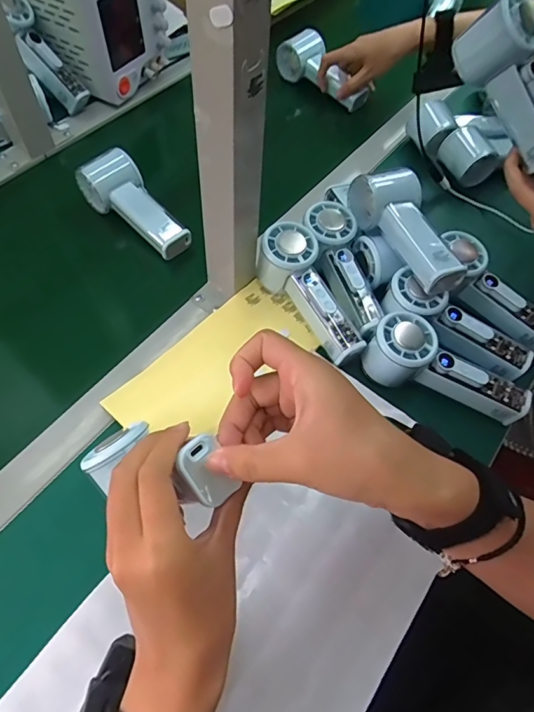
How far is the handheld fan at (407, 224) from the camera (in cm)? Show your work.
Edges: (373, 174), (438, 294)
Real size ≈ 14.0 cm
Size in the image = √((438 - 373)² + (294 - 174)²) = 136 px
Focal length ≈ 450 px
Depth = focal length × real size / size in the image = 450 × 14.0 / 136 = 46.3 cm
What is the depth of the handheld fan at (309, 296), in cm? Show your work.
Edges: (271, 225), (337, 365)
Real size ≈ 16.0 cm
Size in the image = √((337 - 271)² + (365 - 225)²) = 155 px
Depth = focal length × real size / size in the image = 450 × 16.0 / 155 = 46.5 cm
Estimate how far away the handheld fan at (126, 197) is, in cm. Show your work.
Edges: (93, 159), (172, 259)
Real size ≈ 14.9 cm
Size in the image = √((172 - 93)² + (259 - 159)²) = 127 px
Depth = focal length × real size / size in the image = 450 × 14.9 / 127 = 52.8 cm
